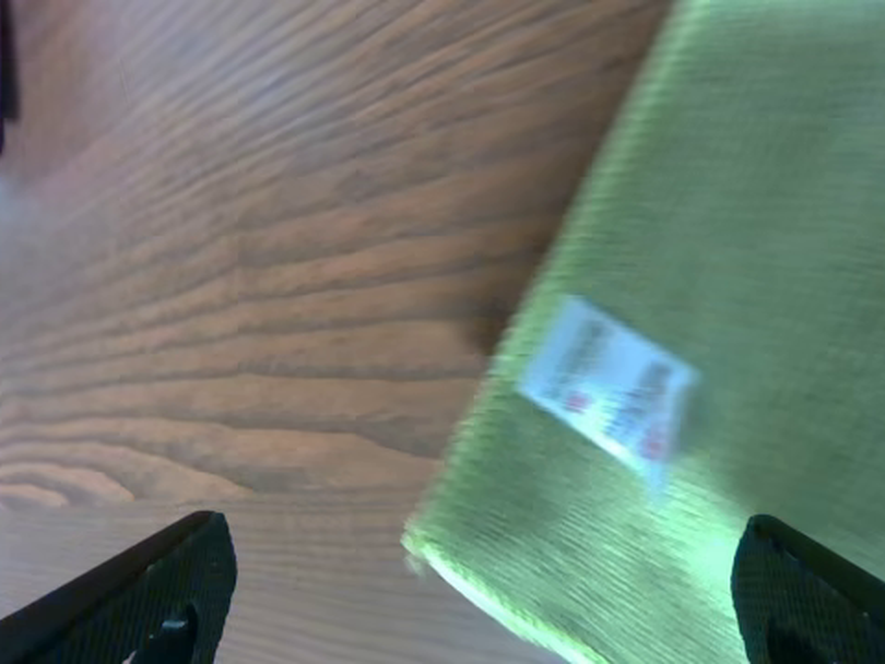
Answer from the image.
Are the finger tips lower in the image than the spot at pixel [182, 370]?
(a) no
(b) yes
(b)

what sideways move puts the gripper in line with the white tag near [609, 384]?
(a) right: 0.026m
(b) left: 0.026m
(a)

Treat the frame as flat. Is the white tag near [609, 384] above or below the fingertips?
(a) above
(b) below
(a)

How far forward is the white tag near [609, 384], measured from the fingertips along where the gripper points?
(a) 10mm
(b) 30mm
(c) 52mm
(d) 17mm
(b)

